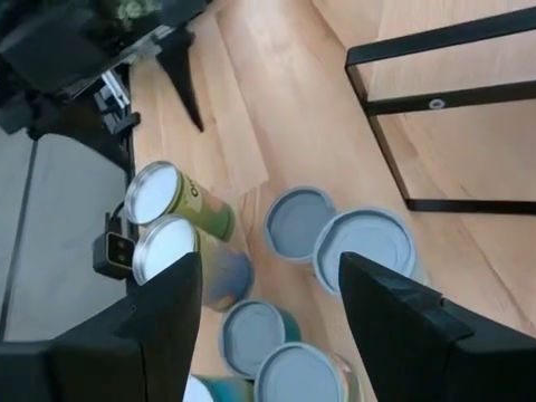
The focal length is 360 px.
> What horizontal-and-vertical displacement aligns the gripper with the black bar seen at (437, 37) (m)? Round it. Answer in a sentence.
You'd go 0.07 meters to the right and 0.07 meters up.
> fingertips—the can seen at (163, 193) distance (m)? Round it. Tell me briefly.
Around 0.24 meters to the can seen at (163, 193).
> How far in the gripper's pointing direction does the black bar seen at (437, 37) lie beyond the fingertips (m)? Round it. Tell me briefly.
About 0.07 meters along the axis.
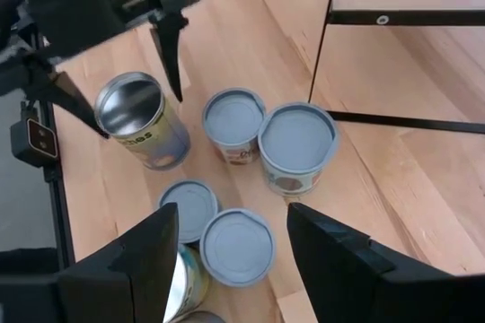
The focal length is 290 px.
> What horizontal-and-vertical displacement aligns the gripper with the black bar seen at (342, 17) (m)? Round it. Answer in a sentence.
You'd go 0.08 meters to the right and 0.08 meters up.
> fingertips—the can seen at (135, 113) distance (m)? Round it. Tell me briefly.
Around 0.18 meters to the can seen at (135, 113).
> How far in the gripper's pointing direction does the black bar seen at (342, 17) lie beyond the fingertips (m)? Round it. Tell me briefly.
About 0.13 meters along the axis.
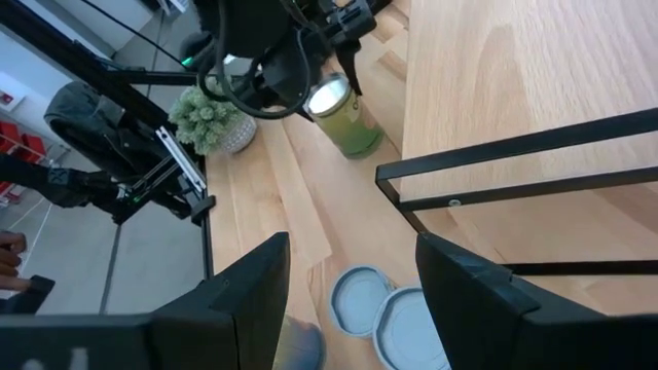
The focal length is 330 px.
> What horizontal-and-vertical displacement aligns the gripper with the black bar seen at (645, 175) (m)? Round it. Answer in a sentence.
You'd go 0.14 meters to the right and 0.01 meters up.
> fingertips—the yellow-green labelled can seen at (334, 107) distance (m)? Round it. Tell me briefly.
Around 0.31 meters to the yellow-green labelled can seen at (334, 107).
> How far in the gripper's pointing direction does the black bar seen at (645, 175) lie beyond the fingertips (m)? Round it. Tell me briefly.
About 0.05 meters along the axis.
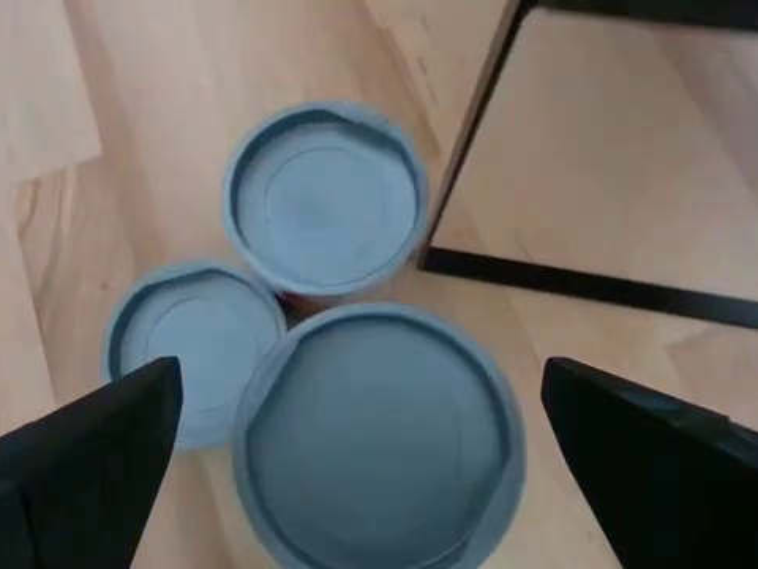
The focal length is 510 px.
> What horizontal-and-vertical displacement aligns the gripper with the blue-grey lid seen at (379, 440) (m)? Round it. Answer in a sentence.
You'd go 0.00 meters to the right and 0.02 meters down.
